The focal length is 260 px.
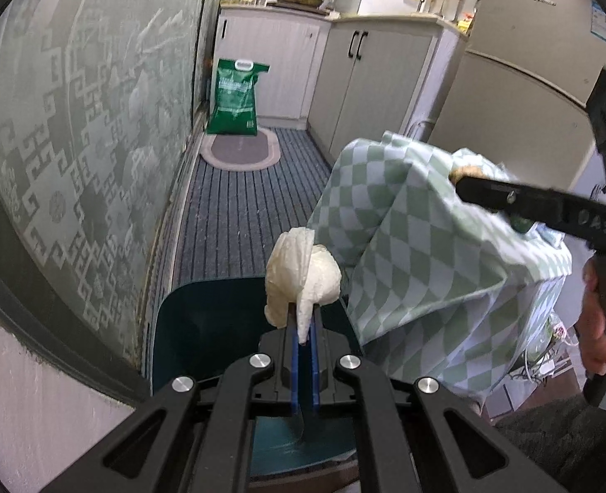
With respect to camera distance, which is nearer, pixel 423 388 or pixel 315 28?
pixel 423 388

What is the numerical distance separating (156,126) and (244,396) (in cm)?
54.5

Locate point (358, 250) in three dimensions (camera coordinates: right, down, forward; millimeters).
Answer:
(74, 5, 337)

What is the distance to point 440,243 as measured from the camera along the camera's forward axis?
0.201m

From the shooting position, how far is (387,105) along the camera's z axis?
67.3 cm

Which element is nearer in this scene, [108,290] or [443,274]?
[443,274]

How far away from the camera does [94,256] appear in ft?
0.708

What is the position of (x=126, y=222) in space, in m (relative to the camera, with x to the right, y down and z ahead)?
(-0.270, -0.037, 0.320)

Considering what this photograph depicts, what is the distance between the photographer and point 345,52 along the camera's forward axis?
87.0cm

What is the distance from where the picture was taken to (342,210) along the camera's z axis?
328 mm

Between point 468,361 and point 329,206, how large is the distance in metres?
0.270

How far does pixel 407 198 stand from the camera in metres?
0.237

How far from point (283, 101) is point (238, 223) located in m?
0.928

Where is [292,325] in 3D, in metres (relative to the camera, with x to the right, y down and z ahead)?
(-0.004, 0.033, 0.102)

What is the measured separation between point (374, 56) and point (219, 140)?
0.818 metres

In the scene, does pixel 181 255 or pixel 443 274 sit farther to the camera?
pixel 181 255

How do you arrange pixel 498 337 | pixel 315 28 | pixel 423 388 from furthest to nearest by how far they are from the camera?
pixel 315 28, pixel 498 337, pixel 423 388

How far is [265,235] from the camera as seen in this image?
0.761m

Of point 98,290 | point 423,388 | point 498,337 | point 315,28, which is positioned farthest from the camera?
point 315,28

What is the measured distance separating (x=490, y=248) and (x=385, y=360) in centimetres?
16.2

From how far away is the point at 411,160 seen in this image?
230mm

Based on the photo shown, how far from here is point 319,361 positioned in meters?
0.083

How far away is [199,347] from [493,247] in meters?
0.394
